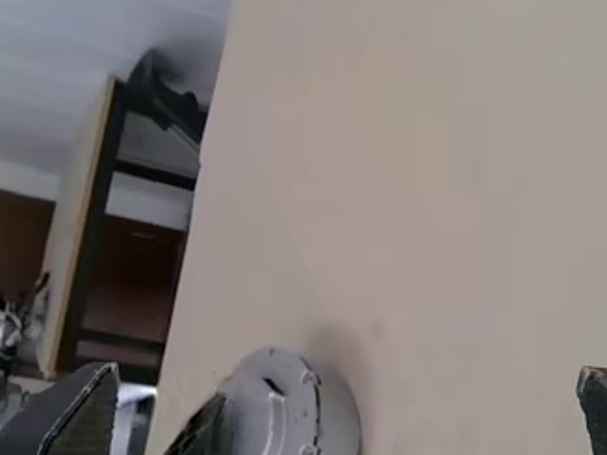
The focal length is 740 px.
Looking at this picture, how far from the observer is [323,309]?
365 mm

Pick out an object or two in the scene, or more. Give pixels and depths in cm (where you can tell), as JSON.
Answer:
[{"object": "beige table", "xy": [570, 116]}, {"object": "motor housing", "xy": [279, 448], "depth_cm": 30.1}]

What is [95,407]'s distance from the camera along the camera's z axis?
9.0 cm

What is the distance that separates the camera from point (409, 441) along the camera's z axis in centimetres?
27.4

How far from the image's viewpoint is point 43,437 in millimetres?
76

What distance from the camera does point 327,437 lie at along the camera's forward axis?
1.000 ft
